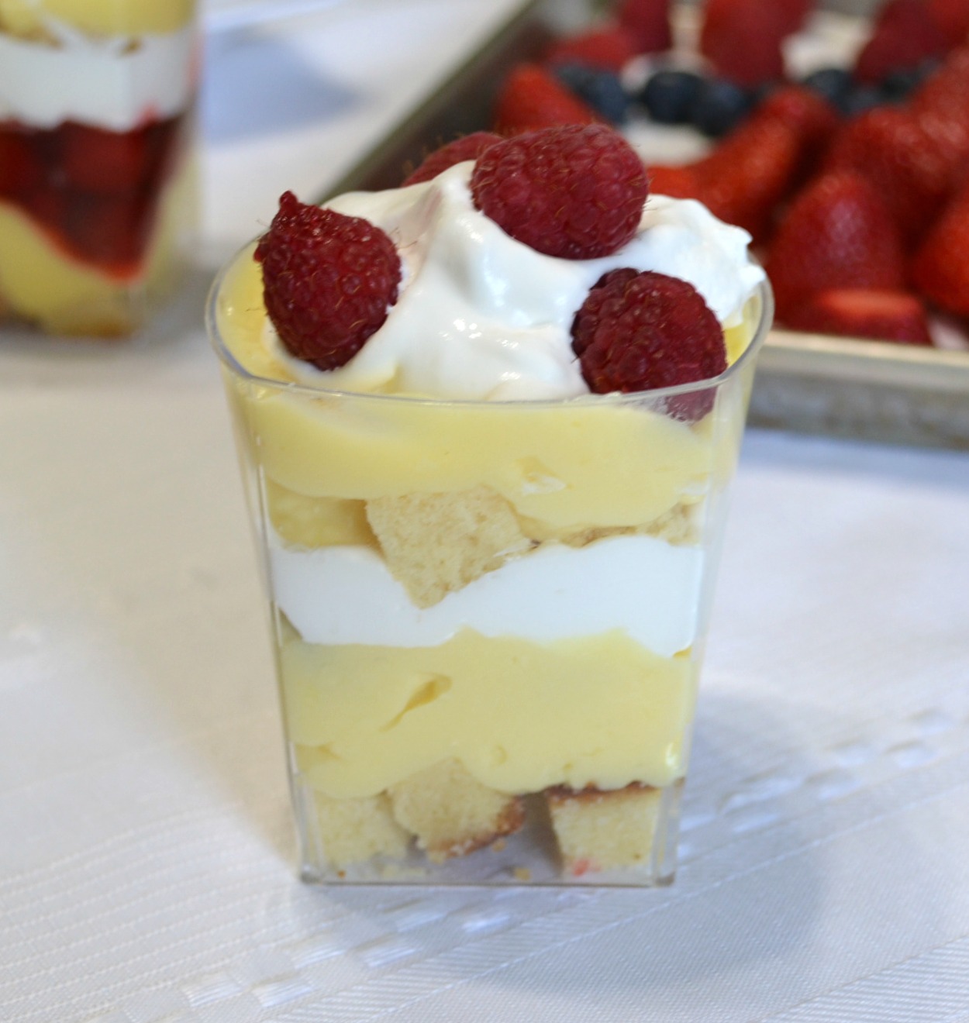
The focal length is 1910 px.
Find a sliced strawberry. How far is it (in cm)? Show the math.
Pixel: (863, 315)
Edge pixels: (791, 310), (925, 319)
Apparent span = √((925 - 791)² + (319 - 310)²) = 134 px
True span ≈ 2.2 cm
Distance = focal length · true span / apparent span = 1910 · 2.2 / 134 = 31.4 cm
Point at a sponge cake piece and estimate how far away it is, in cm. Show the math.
Pixel: (444, 539)
Edge pixels: (381, 543), (522, 533)
Apparent span = √((522 - 381)² + (543 - 533)²) = 141 px
True span ≈ 1.5 cm
Distance = focal length · true span / apparent span = 1910 · 1.5 / 141 = 20.3 cm
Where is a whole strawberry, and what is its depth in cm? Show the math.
Pixel: (756, 160)
Edge pixels: (678, 198), (832, 108)
Apparent span = √((832 - 678)² + (198 - 108)²) = 178 px
True span ≈ 3.5 cm
Distance = focal length · true span / apparent span = 1910 · 3.5 / 178 = 37.6 cm
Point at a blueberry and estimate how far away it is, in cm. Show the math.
Pixel: (595, 90)
Edge pixels: (560, 64), (626, 111)
Apparent span = √((626 - 560)² + (111 - 64)²) = 81 px
True span ≈ 1.7 cm
Distance = focal length · true span / apparent span = 1910 · 1.7 / 81 = 40.1 cm
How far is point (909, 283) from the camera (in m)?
0.340
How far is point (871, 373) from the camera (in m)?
0.299
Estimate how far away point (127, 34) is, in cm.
30.5
